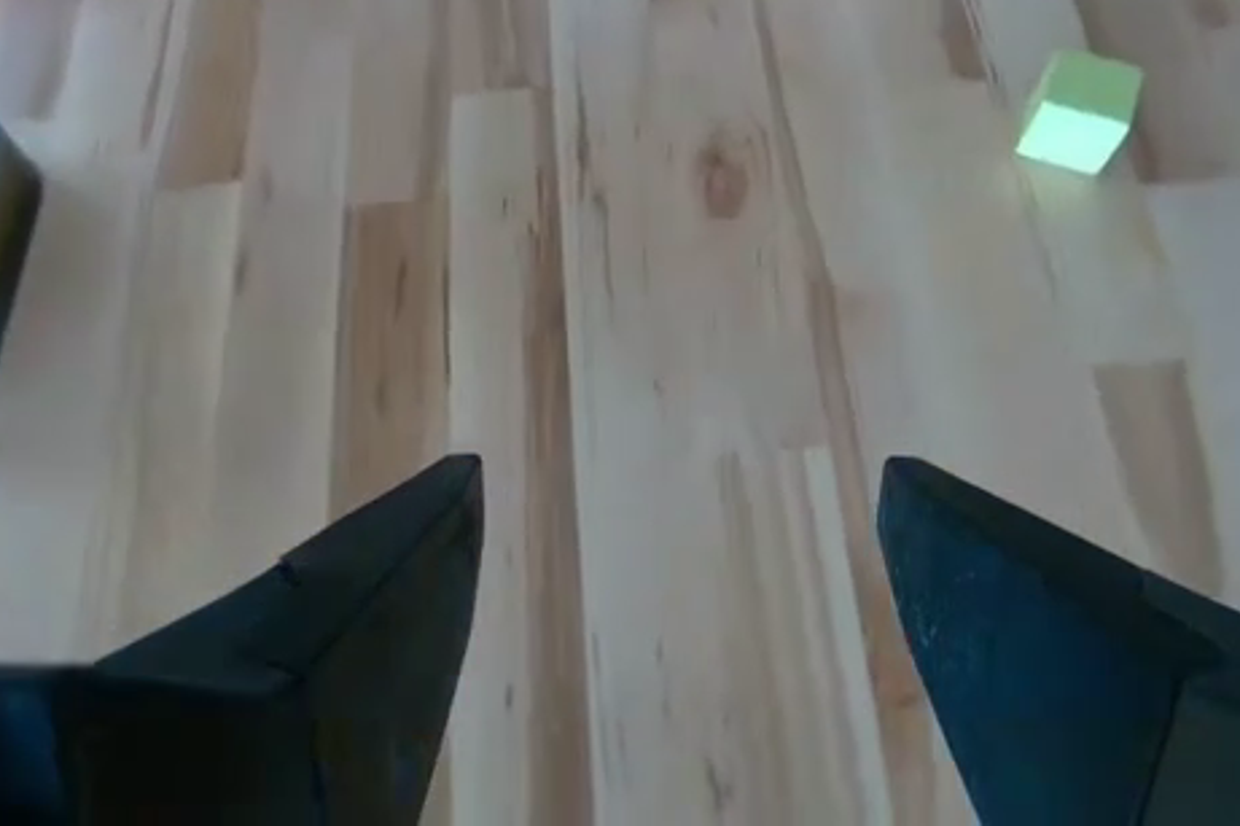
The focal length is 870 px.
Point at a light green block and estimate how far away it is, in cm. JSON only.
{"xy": [1079, 117], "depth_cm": 30.7}
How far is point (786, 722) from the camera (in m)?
0.262
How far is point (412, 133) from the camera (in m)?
0.359
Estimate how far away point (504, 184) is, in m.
0.345
